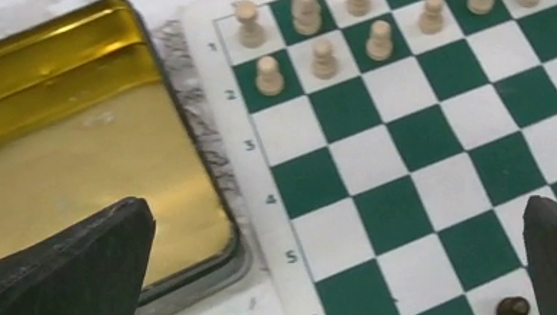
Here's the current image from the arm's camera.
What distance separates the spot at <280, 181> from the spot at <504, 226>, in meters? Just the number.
0.132
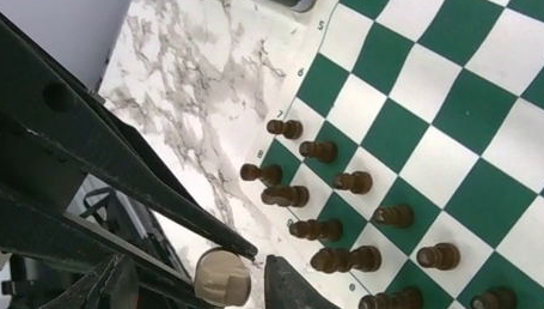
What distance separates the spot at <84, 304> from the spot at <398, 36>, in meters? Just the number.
0.297
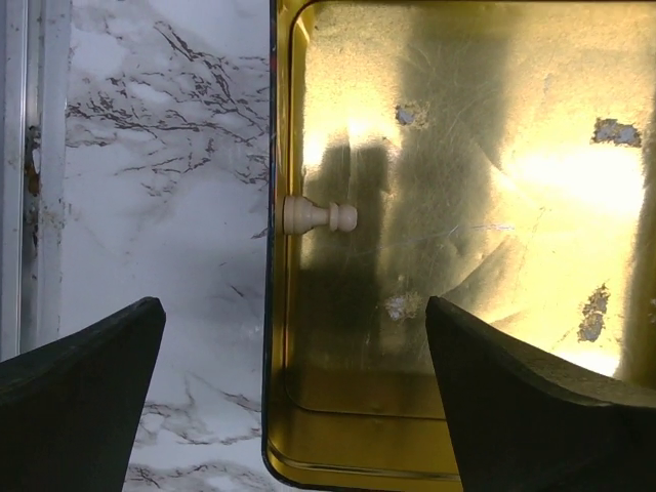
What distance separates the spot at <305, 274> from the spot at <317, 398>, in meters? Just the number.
0.056
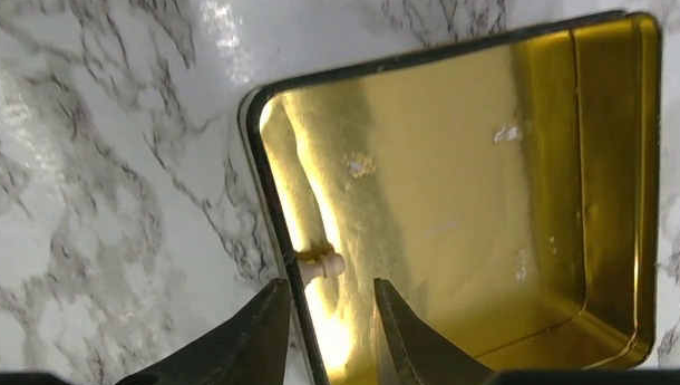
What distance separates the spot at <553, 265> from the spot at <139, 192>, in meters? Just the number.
0.218
